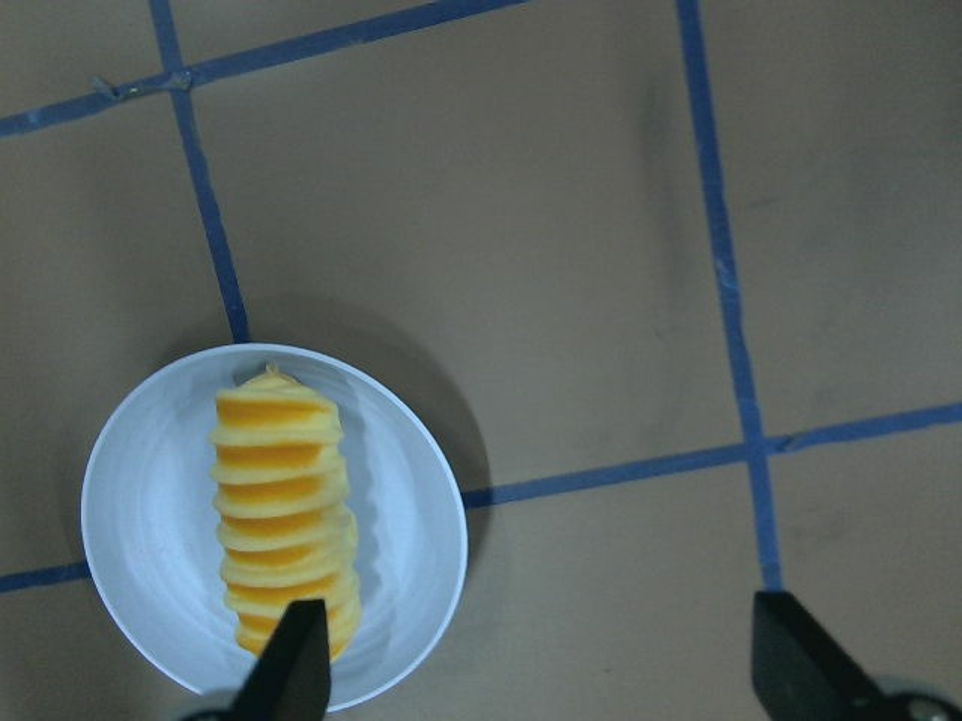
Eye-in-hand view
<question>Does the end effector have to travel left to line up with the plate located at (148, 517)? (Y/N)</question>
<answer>Y</answer>
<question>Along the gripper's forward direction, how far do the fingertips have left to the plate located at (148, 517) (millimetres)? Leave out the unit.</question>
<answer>212</answer>
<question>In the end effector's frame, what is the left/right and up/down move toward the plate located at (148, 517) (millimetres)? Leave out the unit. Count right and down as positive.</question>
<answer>[-194, 51]</answer>
